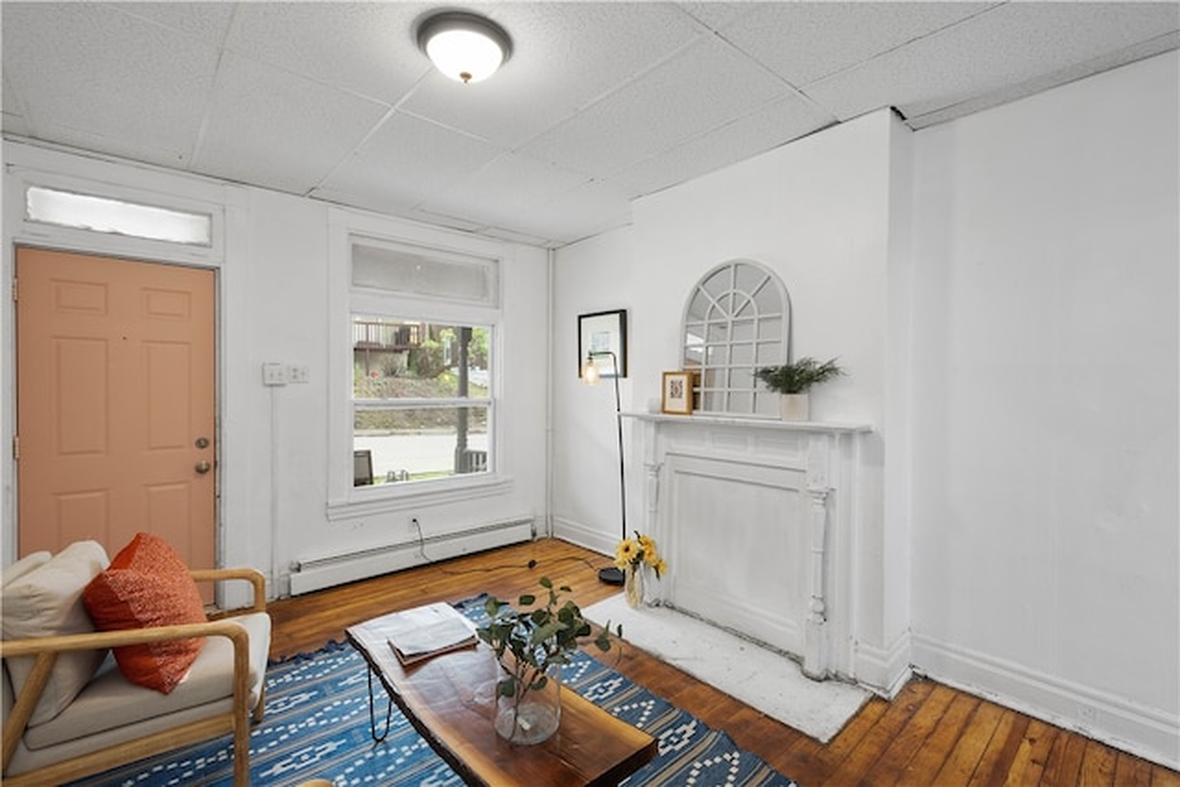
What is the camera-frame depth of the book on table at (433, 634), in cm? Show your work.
Opposite edges: (388, 644), (468, 619)
Actual span across the line of sight ~ 31.3 cm
Span in the image = sqrt((468 - 388)**2 + (644 - 619)**2) = 84 px
Focal length ~ 540 px
Distance from the camera = focal length * actual span / span in the image = 540 * 31.3 / 84 = 201.2 cm
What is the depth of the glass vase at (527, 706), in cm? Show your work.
Opposite edges: (551, 669), (550, 737)
Actual span across the line of sight ~ 18.9 cm
Span in the image = sqrt((551 - 550)**2 + (737 - 669)**2) = 68 px
Distance from the camera = focal length * actual span / span in the image = 540 * 18.9 / 68 = 150.1 cm
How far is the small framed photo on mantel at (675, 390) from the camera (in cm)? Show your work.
Opposite edges: (677, 371), (677, 414)
Actual span across the line of sight ~ 25.4 cm
Span in the image = 414 - 371 = 43 px
Distance from the camera = focal length * actual span / span in the image = 540 * 25.4 / 43 = 319.0 cm
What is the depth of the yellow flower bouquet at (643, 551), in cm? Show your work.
Opposite edges: (613, 560), (665, 560)
Actual span across the line of sight ~ 29.7 cm
Span in the image = 665 - 613 = 52 px
Distance from the camera = focal length * actual span / span in the image = 540 * 29.7 / 52 = 308.4 cm
